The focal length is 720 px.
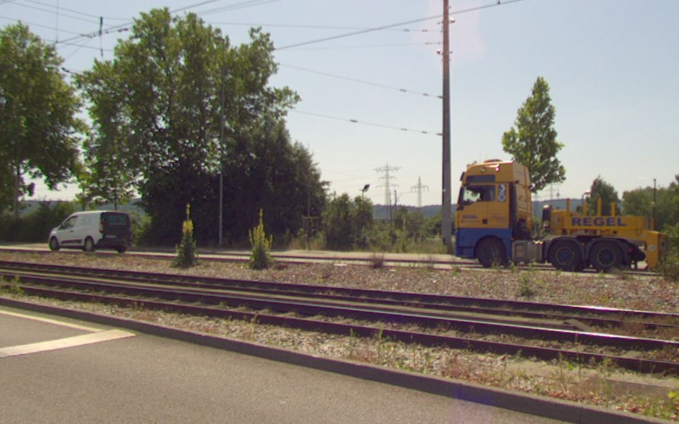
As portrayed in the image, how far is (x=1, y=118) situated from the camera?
181 feet

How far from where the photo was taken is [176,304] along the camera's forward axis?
45.9 ft

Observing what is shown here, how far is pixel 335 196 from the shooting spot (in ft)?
126

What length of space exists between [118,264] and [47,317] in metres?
15.5

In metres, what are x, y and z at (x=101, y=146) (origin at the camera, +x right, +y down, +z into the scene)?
(-14.66, -3.98, 45.32)

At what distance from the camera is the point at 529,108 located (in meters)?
33.3

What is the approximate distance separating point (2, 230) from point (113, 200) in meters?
12.8

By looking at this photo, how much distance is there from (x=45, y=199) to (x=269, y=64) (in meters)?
21.2

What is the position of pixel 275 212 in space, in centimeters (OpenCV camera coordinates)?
(-365, 3, 4192)

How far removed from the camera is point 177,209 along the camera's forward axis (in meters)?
44.3

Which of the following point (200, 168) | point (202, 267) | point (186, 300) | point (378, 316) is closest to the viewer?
point (378, 316)

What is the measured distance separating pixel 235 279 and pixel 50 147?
4237cm

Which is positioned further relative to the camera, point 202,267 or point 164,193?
point 164,193

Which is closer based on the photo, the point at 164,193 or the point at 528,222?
the point at 528,222

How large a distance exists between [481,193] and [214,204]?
2219cm

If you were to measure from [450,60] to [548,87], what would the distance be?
4.99 meters

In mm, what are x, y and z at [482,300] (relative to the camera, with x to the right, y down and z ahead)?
(2722, 1642, 13584)

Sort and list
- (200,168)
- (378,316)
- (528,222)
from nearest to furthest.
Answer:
(378,316) < (528,222) < (200,168)

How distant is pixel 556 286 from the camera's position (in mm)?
15261

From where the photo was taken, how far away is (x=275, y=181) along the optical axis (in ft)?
138

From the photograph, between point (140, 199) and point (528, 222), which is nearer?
point (528, 222)

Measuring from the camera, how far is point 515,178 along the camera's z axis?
24.9 m

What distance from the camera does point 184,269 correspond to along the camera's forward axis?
22.4 metres
